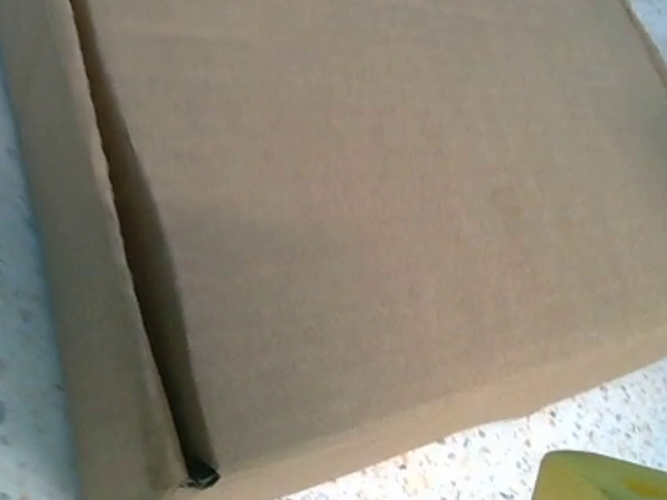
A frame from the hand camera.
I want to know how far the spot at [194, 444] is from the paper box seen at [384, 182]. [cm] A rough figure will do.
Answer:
About 9 centimeters, straight-line.
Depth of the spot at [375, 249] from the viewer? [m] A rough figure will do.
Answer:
Close to 0.17 meters.
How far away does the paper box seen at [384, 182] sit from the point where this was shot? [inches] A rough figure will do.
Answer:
7 inches or so.
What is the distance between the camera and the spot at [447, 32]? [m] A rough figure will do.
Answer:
Roughly 0.23 meters.
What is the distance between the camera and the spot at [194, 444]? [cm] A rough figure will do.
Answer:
Roughly 13 centimeters from the viewpoint.
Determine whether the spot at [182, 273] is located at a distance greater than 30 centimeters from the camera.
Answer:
no
